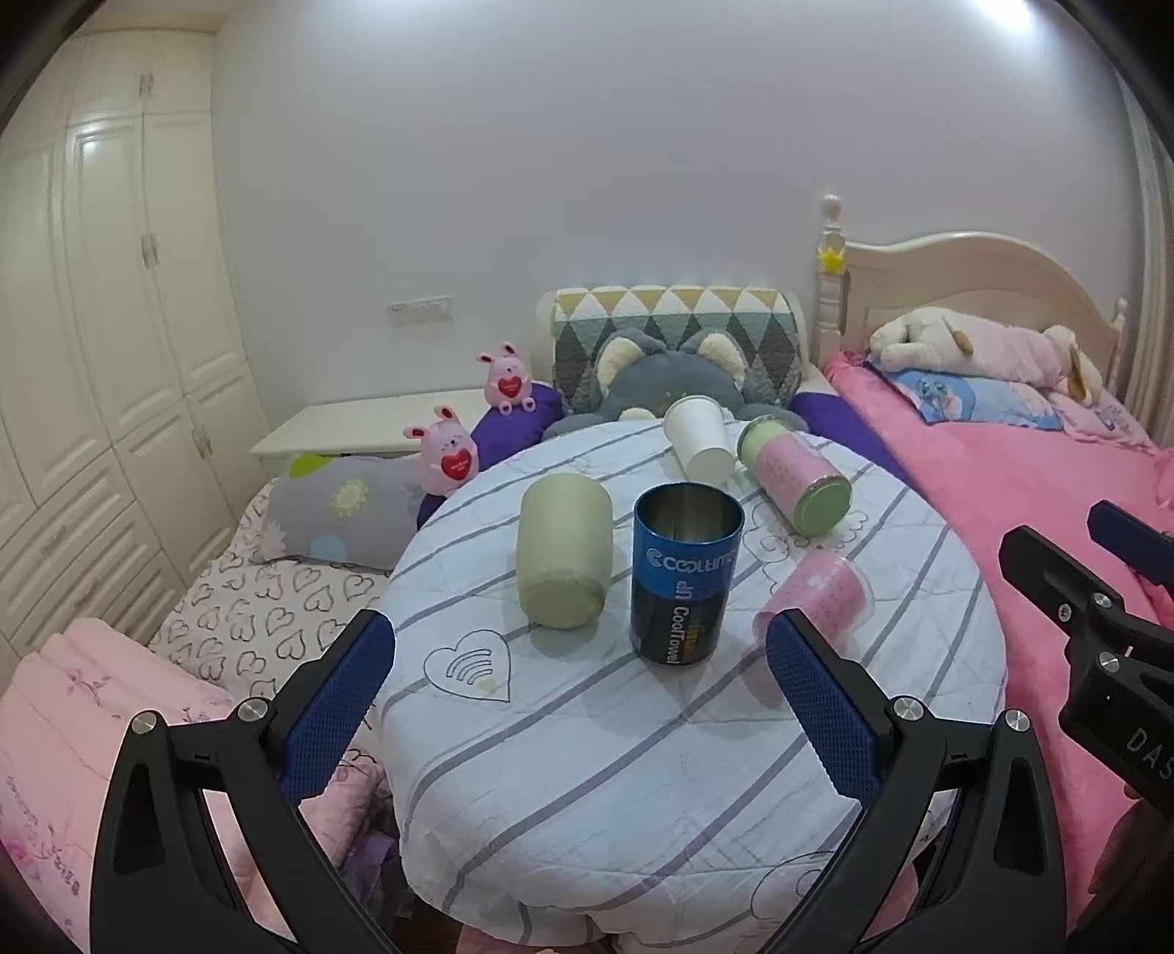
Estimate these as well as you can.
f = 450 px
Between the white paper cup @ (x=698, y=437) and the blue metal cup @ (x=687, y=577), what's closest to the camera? That's the blue metal cup.
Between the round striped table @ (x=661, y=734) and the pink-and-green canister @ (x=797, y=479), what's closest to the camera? That's the round striped table.
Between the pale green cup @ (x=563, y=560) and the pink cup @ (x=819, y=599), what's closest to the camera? That's the pink cup.
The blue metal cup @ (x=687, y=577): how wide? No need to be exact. Somewhere near 6 centimetres.
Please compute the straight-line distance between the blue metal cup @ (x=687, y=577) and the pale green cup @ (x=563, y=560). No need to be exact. Estimated: 9 centimetres.
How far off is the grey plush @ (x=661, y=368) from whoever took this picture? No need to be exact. About 101 centimetres.
